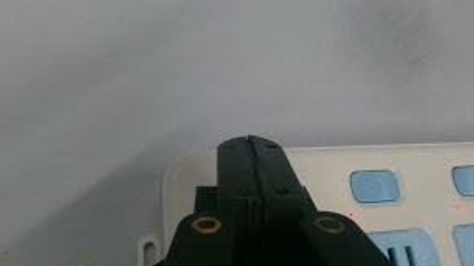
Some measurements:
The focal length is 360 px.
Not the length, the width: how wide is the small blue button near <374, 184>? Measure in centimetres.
1.1 cm
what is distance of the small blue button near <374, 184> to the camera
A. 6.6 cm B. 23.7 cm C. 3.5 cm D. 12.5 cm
D
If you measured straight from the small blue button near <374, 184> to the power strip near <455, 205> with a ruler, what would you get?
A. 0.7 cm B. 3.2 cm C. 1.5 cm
B
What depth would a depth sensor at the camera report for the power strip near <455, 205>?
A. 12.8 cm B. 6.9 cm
A
